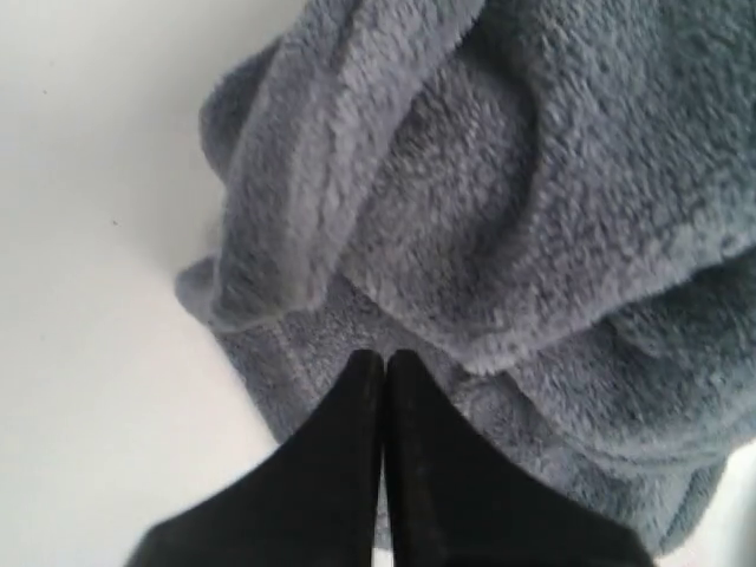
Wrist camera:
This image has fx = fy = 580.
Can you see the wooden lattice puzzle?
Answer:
no
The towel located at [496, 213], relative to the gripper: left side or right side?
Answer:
Right, no doubt.
